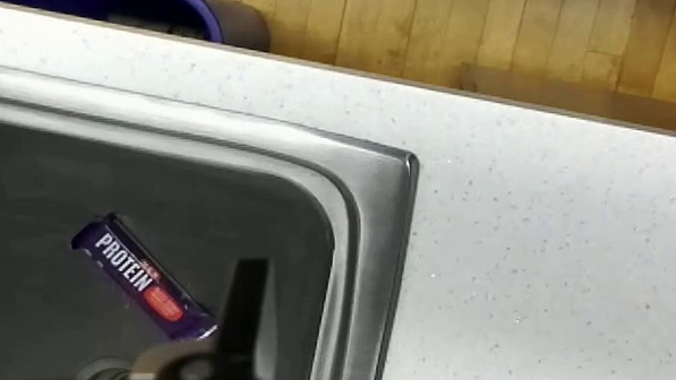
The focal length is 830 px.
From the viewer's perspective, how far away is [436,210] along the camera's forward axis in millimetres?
560

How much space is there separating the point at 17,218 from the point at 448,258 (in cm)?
40.1

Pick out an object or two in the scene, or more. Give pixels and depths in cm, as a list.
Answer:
- packet (142, 276): 71.8 cm

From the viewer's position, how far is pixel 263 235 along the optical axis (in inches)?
28.05

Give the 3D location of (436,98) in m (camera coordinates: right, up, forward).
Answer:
(0.065, 0.060, 0.542)

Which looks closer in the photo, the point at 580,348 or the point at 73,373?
the point at 580,348

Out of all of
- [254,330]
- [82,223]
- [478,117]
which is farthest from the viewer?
[82,223]

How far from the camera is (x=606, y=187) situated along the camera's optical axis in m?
0.541

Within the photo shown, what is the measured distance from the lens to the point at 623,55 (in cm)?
135.1

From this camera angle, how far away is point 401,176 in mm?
553

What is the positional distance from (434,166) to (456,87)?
0.864 meters

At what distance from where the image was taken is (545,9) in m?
1.349

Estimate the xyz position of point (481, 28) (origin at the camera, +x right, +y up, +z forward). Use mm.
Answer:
(238, 267, 1368)

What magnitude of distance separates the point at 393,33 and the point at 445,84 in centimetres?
12.3

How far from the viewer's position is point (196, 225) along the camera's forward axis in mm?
719

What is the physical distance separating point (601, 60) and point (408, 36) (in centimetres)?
32.0

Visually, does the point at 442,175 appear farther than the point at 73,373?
No

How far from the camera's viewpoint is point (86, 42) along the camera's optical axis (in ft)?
1.852
